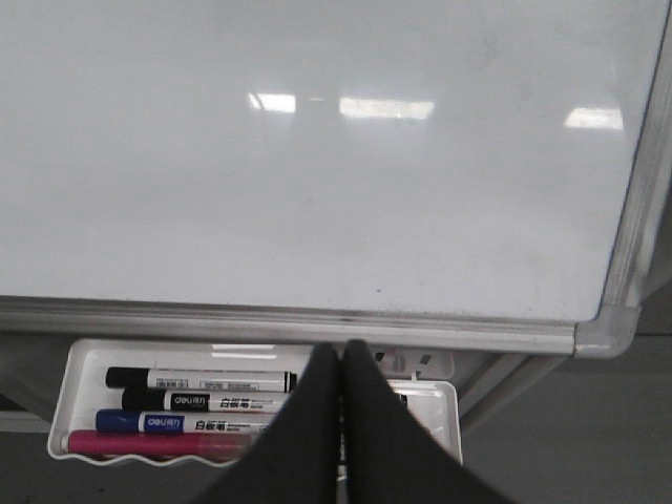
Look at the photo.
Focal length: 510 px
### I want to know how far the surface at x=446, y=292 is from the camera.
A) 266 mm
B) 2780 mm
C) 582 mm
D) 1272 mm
A

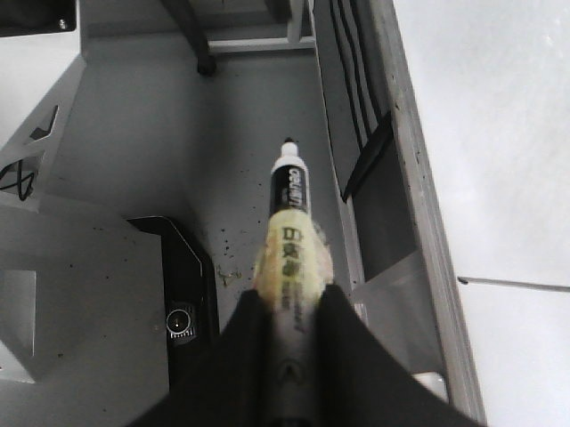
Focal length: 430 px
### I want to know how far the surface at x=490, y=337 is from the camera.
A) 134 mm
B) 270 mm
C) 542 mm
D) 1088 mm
B

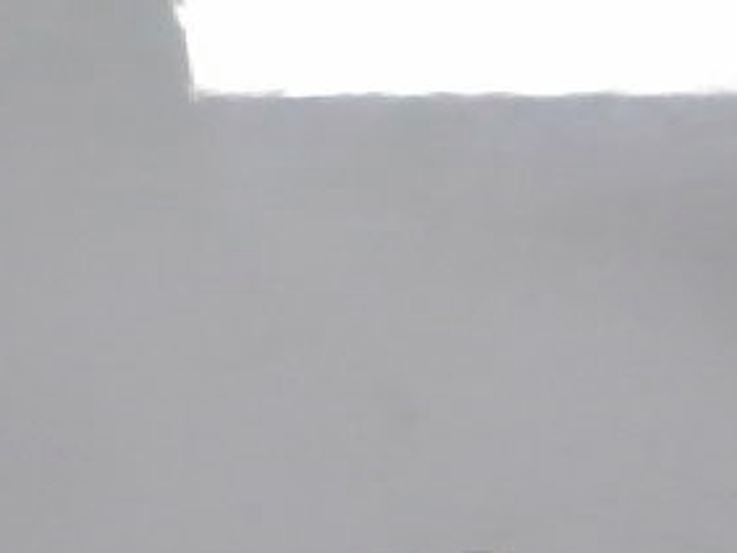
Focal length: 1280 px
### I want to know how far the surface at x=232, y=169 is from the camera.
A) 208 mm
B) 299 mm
B

